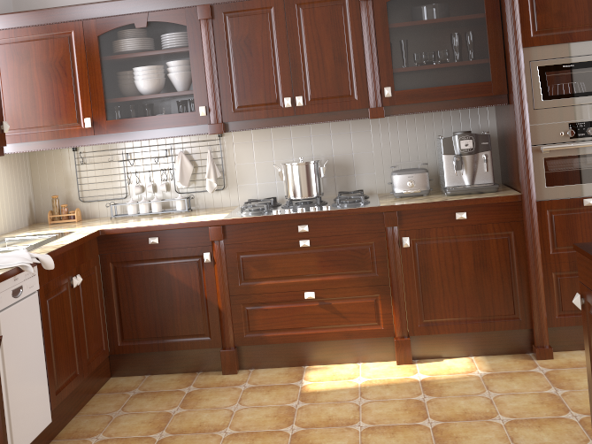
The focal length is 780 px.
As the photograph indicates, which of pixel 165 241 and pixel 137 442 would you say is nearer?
pixel 137 442

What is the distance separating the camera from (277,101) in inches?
161

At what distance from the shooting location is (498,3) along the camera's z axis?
3.94 metres

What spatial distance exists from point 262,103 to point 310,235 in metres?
0.74

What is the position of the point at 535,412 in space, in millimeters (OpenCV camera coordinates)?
(975, 771, 3337)

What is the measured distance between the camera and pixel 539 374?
3.77 m

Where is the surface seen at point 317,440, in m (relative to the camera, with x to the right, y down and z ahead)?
(0.08, 0.87, 3.23)

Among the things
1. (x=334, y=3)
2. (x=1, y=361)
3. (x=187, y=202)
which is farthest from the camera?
(x=187, y=202)

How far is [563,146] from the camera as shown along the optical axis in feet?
12.7

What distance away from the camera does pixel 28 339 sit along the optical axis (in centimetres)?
323

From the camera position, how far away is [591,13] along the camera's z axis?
380cm

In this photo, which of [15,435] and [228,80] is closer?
[15,435]

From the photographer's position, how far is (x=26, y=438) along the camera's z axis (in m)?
3.16

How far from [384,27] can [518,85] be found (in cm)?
73

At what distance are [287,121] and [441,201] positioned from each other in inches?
35.3

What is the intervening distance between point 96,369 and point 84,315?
1.12 feet

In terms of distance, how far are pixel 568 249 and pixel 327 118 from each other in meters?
1.37

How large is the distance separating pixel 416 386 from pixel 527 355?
2.23 ft

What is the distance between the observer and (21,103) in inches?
166

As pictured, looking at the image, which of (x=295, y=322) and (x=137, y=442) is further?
(x=295, y=322)

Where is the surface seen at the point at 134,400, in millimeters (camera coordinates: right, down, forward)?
(-790, 867, 3889)

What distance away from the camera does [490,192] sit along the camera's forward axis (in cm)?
409

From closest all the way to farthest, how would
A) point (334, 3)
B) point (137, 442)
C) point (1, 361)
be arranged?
point (1, 361)
point (137, 442)
point (334, 3)
